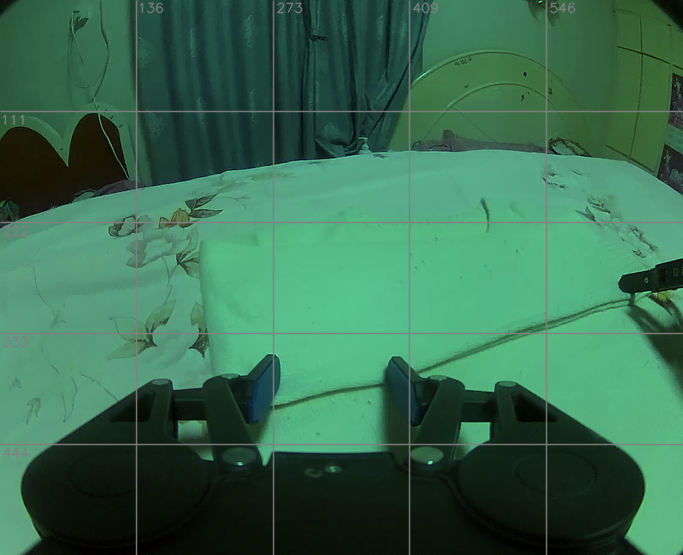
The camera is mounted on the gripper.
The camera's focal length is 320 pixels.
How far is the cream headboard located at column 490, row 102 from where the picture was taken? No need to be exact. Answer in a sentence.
It's 142 cm away.
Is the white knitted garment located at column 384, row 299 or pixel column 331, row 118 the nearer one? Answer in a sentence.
The white knitted garment located at column 384, row 299 is nearer the lens.
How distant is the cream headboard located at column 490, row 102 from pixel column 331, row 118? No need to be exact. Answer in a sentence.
I'd say 94 cm.
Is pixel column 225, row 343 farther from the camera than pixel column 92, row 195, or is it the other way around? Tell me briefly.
Pixel column 92, row 195.
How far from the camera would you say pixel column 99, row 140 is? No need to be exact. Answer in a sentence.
It's roughly 106 cm from the lens.
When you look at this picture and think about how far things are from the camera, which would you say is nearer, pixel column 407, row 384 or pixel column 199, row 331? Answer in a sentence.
Pixel column 407, row 384 is closer to the camera.
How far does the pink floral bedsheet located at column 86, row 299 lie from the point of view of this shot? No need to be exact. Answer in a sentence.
I'd say 20 cm.
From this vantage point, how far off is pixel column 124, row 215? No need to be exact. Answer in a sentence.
I'd estimate 30 cm.
